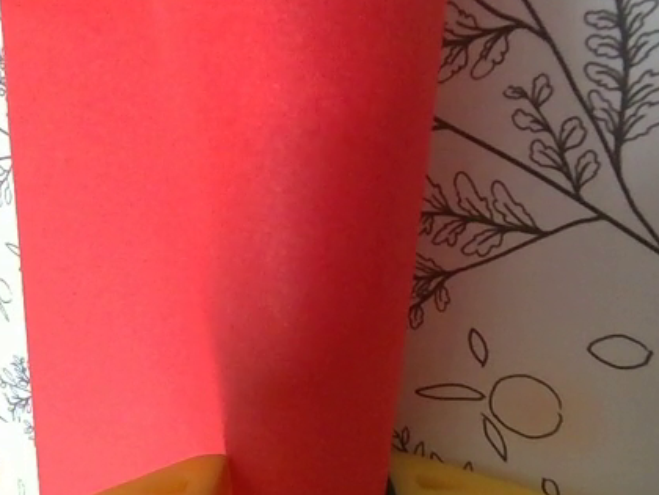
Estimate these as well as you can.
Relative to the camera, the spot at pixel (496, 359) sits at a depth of 8.0 centimeters.
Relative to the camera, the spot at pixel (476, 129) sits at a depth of 7.3 centimeters.
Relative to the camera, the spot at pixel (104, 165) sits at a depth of 10.0 centimeters.
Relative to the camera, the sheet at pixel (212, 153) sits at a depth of 7.6 centimeters.
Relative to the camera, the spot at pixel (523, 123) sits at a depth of 7.0 centimeters.
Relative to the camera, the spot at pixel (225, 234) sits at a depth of 7.7 centimeters.
